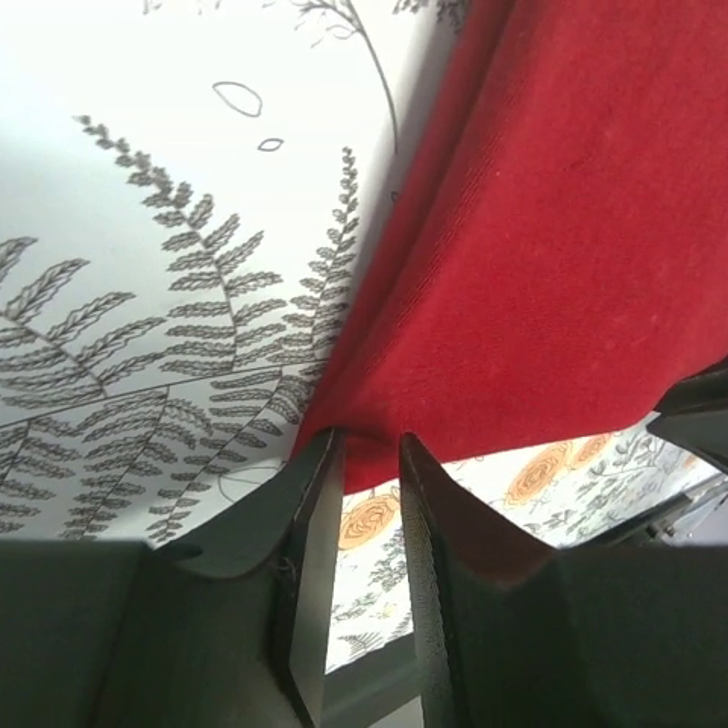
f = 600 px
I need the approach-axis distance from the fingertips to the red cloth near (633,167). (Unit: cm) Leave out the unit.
5.3
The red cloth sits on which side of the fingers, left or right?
right
